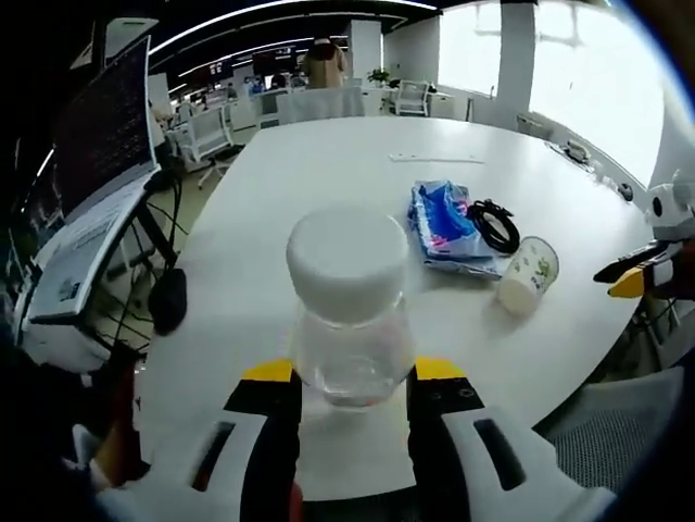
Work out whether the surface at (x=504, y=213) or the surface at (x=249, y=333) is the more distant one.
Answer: The surface at (x=504, y=213), by depth.
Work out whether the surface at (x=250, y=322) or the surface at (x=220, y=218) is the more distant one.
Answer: The surface at (x=220, y=218), by depth.
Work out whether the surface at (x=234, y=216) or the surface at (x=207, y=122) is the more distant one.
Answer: The surface at (x=207, y=122), by depth.
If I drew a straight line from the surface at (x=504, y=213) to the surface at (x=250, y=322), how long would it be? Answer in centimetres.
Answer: That's roughly 41.8cm.
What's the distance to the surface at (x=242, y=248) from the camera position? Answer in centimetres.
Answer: Around 31.4cm.
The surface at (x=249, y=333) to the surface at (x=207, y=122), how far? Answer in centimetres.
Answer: Somewhere around 283.4cm.
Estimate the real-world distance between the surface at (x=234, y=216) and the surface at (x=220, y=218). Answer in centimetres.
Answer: Roughly 3.1cm in a straight line.
